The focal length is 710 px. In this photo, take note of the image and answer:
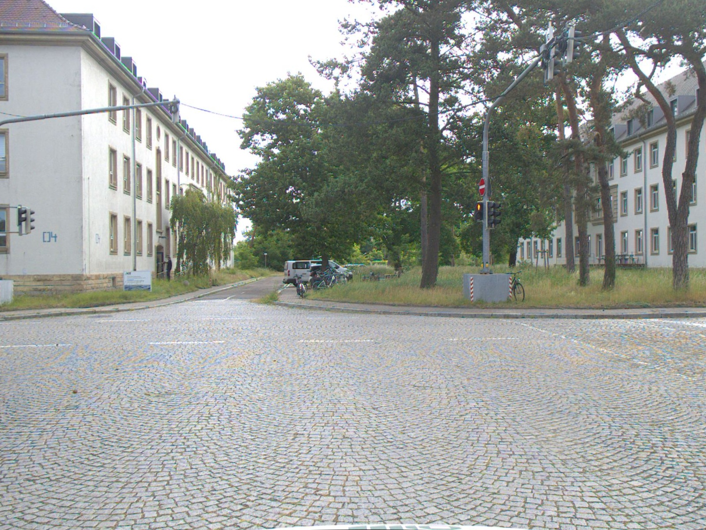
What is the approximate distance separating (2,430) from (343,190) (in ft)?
71.5

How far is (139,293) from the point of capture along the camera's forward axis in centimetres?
3285

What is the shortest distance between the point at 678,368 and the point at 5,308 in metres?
22.3

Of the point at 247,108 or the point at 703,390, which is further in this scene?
the point at 247,108

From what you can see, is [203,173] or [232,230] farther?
[203,173]

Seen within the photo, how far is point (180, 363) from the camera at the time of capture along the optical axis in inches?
443

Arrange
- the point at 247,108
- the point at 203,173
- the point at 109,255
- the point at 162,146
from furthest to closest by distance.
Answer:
the point at 203,173
the point at 162,146
the point at 247,108
the point at 109,255

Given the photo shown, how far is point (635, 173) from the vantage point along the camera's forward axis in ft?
208

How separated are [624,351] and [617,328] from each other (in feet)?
14.1

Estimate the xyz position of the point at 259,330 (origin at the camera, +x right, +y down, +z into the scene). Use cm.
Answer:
(-213, 141, 1629)

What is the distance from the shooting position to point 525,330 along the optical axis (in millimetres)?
15861

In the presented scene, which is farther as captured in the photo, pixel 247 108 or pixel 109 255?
pixel 247 108

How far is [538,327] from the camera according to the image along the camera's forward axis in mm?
16687

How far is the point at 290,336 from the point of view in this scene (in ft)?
49.4

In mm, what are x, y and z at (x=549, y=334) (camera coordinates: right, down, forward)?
(4202, 1417, 15201)

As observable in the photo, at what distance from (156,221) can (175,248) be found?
7.67 meters

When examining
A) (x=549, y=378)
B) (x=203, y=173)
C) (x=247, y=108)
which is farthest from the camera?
(x=203, y=173)

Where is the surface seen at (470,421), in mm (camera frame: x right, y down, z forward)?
(1138, 1443, 6896)

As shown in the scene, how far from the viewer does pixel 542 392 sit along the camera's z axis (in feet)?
27.7

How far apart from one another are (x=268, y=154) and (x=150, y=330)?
89.1 ft

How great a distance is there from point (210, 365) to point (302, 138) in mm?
33259

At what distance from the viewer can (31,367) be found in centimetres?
1095

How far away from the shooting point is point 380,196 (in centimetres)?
2827
